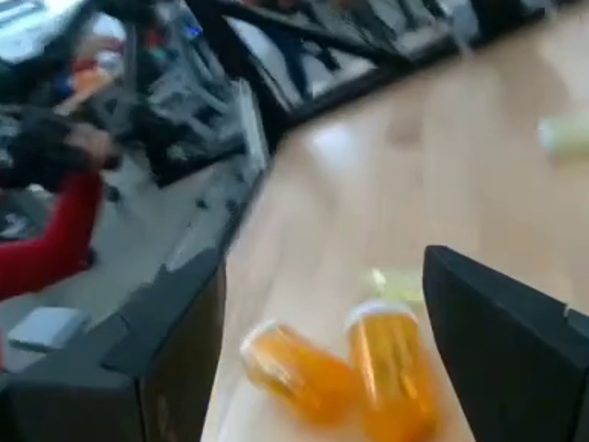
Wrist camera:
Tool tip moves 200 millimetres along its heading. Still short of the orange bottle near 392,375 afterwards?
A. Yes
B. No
B.
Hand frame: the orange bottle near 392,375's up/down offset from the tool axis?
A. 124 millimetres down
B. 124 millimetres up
A.
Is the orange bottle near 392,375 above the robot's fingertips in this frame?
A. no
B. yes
A.
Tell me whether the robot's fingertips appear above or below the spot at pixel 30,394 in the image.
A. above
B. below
A.
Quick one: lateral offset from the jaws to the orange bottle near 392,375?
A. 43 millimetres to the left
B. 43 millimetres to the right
B.
